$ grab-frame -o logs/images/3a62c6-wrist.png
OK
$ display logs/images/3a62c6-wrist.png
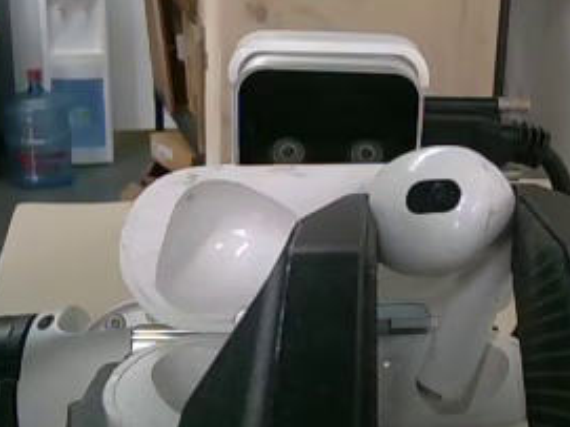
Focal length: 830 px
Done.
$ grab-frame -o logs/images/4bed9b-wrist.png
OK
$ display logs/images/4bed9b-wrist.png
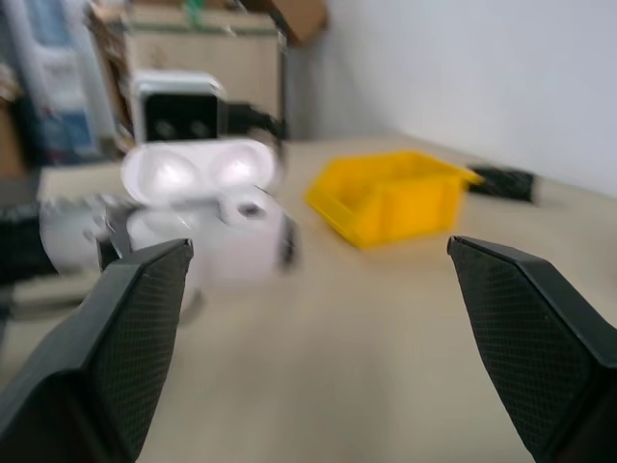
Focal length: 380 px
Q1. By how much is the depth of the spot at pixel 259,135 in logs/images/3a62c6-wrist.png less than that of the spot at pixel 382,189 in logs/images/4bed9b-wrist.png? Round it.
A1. 24 centimeters

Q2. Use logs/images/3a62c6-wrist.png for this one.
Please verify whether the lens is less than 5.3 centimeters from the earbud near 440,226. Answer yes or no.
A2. no

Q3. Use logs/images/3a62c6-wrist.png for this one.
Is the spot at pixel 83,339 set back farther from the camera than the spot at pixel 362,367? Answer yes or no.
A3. yes

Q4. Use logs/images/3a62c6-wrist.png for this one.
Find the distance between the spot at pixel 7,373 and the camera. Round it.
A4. 25 centimeters

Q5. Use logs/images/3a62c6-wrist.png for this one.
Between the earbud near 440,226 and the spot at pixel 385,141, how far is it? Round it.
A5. 11 centimeters

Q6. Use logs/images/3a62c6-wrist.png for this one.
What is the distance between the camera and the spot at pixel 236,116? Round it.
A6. 20 centimeters

